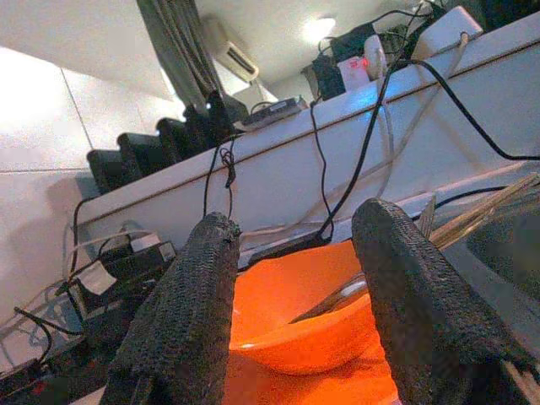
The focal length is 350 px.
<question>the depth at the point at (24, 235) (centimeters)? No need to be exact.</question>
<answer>around 60 centimeters</answer>
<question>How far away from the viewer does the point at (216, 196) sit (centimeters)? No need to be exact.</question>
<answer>around 63 centimeters</answer>
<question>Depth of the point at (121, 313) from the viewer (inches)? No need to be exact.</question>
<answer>around 16 inches</answer>
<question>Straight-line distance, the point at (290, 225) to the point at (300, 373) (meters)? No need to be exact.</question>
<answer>around 0.38 meters</answer>
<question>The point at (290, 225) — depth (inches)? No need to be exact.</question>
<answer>around 24 inches</answer>
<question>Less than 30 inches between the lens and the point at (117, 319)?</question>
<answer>yes</answer>
